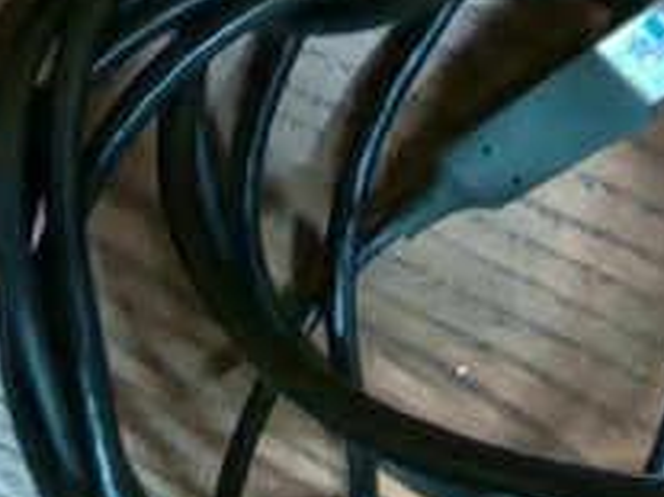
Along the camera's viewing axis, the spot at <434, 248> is 17 cm out.
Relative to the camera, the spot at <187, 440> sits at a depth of 17 cm.
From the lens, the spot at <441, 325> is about 18 cm away.
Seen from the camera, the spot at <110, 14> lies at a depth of 13 cm.
